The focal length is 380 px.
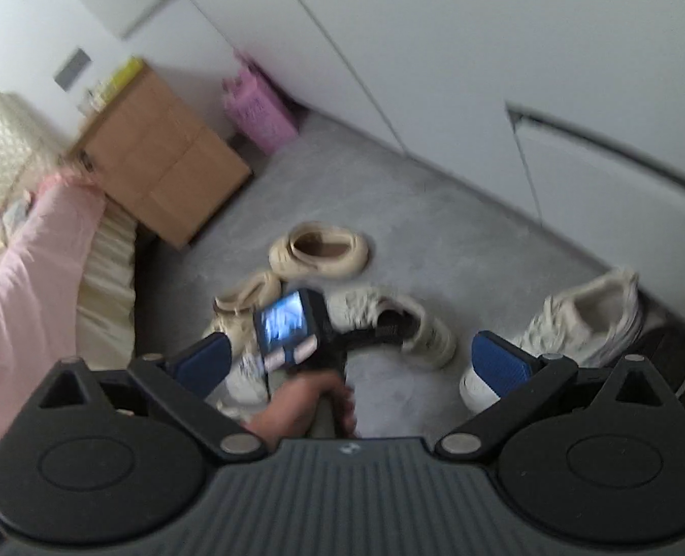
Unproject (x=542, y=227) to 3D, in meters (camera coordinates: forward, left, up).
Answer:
(0.565, -0.333, 0.081)

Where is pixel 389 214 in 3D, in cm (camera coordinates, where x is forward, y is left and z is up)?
(78.5, -9.8, 13.3)

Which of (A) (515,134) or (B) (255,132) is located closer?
(A) (515,134)

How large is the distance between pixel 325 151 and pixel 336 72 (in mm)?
399

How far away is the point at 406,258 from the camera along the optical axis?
0.703 meters

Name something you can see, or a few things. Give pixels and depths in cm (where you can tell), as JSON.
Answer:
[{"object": "pink basket", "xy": [257, 109], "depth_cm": 119.1}, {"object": "brown cabinet", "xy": [163, 160], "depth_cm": 107.6}, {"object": "pink cover", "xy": [26, 286]}]

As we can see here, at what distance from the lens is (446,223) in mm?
688

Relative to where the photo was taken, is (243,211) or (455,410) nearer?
(455,410)

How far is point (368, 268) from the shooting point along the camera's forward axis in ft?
2.445

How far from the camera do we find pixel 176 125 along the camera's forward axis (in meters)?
1.040

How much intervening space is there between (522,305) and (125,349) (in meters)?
0.847

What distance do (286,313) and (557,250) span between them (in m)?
0.429

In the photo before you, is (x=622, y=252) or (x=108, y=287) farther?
(x=108, y=287)

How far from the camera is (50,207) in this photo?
3.022ft

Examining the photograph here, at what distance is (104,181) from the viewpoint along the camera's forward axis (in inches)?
40.26

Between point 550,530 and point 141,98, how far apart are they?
4.134ft

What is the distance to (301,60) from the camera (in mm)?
776

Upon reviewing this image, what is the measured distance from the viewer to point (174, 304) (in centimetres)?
113.2
